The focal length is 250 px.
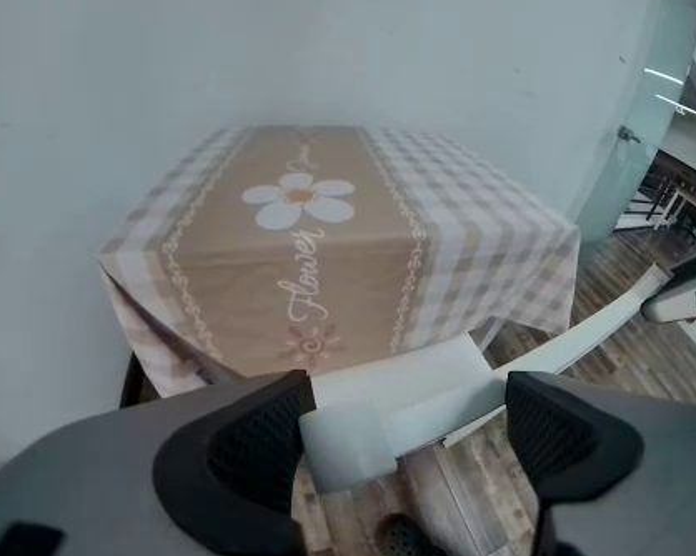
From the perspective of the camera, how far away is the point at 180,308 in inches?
13.04

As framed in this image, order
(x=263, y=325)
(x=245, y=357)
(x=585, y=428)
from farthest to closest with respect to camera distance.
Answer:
(x=245, y=357) > (x=263, y=325) > (x=585, y=428)

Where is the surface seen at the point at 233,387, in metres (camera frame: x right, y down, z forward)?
(-0.040, 0.038, 0.085)

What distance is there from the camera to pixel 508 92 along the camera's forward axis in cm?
72.0

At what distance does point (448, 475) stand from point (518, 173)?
1.33 m

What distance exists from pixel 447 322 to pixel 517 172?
3.322ft

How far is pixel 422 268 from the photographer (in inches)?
14.00

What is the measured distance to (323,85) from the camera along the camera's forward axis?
26.51 inches

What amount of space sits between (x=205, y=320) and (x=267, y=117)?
0.67 meters

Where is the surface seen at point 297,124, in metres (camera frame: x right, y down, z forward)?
(-0.183, -0.490, 0.741)

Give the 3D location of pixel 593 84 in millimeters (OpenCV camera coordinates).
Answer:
(1191, -989, 659)

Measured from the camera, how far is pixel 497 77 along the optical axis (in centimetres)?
67.8

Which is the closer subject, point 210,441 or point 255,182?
point 210,441

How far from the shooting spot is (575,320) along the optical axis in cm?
106.6

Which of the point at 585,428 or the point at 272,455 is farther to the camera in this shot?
the point at 272,455

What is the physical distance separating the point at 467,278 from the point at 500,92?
0.90 m

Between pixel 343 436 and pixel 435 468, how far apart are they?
0.88 meters

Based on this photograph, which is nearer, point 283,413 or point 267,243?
point 283,413

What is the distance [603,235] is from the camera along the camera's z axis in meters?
1.40

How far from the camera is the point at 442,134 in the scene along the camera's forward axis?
824 mm

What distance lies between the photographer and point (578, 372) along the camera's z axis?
33.59 inches

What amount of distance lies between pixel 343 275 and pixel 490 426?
0.87 meters

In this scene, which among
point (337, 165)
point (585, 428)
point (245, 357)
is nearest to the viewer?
point (585, 428)
